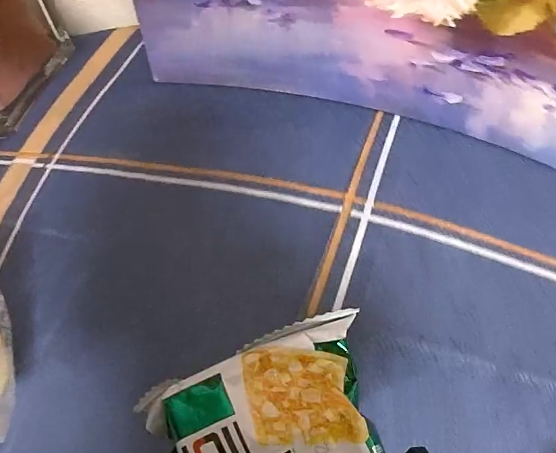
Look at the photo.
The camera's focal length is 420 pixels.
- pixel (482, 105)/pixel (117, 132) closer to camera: pixel (482, 105)
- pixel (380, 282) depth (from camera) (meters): 0.175
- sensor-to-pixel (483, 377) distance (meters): 0.148
